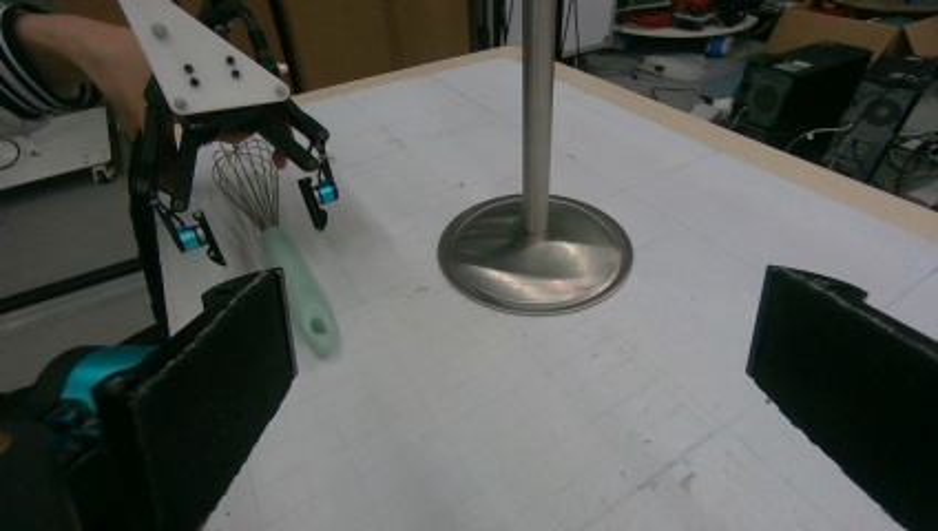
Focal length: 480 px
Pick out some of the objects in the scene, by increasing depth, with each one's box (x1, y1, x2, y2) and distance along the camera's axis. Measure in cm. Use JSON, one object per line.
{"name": "metal stand", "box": [438, 0, 633, 314], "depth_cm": 35.9}
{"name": "black computer tower", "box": [823, 55, 938, 186], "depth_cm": 140.9}
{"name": "black computer tower", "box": [732, 42, 872, 162], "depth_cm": 149.5}
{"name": "cardboard box", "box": [277, 0, 469, 91], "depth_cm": 164.7}
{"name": "cardboard box", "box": [765, 4, 938, 60], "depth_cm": 220.2}

